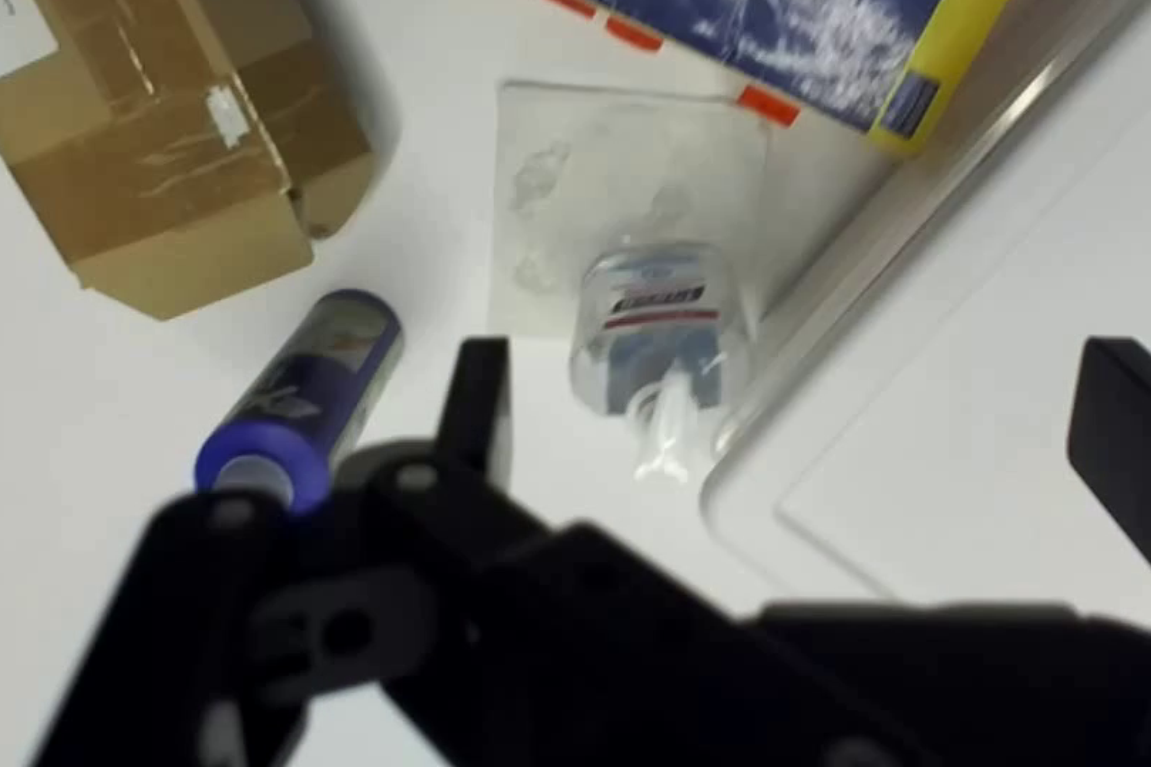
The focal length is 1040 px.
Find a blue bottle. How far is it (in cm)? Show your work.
Position in the image: (272, 451)
Edges: (257, 378), (360, 430)
Apparent size = sqrt((360 - 257)**2 + (430 - 378)**2) = 115 px
Actual size ~ 4.8 cm
Distance from the camera = focal length * actual size / apparent size = 1040 * 4.8 / 115 = 43.4 cm
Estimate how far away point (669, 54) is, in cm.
47.4
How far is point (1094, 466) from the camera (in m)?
0.15
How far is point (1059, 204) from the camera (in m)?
0.36
